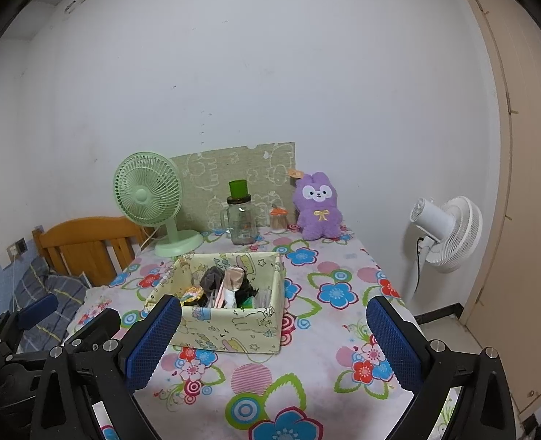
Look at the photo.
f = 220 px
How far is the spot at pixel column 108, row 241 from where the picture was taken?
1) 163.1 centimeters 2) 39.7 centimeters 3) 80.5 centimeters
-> 3)
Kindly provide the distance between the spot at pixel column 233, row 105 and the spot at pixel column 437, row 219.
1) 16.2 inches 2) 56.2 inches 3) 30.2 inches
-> 3)
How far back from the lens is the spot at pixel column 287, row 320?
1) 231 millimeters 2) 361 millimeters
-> 2)
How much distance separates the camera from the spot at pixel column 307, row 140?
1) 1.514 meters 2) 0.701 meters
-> 2)
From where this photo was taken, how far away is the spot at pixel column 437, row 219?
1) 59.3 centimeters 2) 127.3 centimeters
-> 1)
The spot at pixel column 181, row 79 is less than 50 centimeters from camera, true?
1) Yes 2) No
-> 2)
